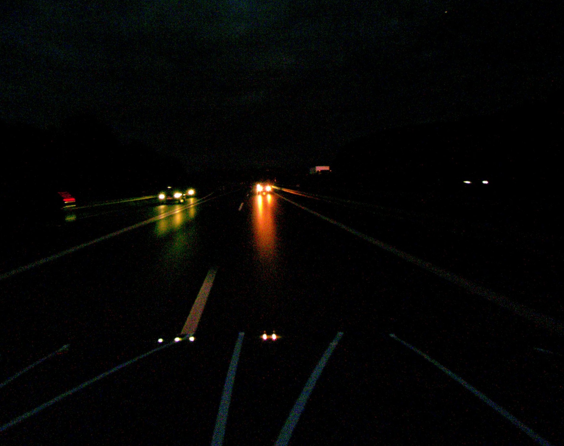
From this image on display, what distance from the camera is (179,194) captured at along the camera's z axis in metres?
25.3

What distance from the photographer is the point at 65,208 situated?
364 inches

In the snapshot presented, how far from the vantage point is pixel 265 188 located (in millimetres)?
44405

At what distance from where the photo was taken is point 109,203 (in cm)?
2002

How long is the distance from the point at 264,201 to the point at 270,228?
1440 cm

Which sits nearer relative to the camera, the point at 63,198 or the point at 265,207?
the point at 63,198

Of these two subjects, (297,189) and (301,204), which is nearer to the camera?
(301,204)

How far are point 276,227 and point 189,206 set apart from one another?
38.6 feet

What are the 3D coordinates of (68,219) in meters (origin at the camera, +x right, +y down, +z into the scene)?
(-7.41, -0.06, 9.40)

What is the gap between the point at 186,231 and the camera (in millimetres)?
10313

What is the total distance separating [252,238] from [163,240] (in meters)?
2.68

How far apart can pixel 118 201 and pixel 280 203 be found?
504 inches

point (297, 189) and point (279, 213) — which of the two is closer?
point (279, 213)

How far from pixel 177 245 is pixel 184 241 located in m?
0.66

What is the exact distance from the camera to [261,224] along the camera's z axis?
38.4 feet

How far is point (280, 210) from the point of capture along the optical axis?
16.7 metres

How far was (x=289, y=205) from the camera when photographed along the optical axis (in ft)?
65.8

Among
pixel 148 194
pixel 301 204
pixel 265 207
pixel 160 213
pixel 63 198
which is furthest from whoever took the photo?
pixel 148 194

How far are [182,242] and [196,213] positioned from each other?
795 centimetres

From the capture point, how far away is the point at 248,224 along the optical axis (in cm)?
1157

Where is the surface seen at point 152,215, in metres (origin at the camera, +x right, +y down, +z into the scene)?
(-7.16, -0.37, 15.52)

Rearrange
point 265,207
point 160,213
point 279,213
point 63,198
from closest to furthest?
1. point 63,198
2. point 279,213
3. point 160,213
4. point 265,207

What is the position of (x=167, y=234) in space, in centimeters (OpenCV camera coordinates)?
(-382, 43, 952)
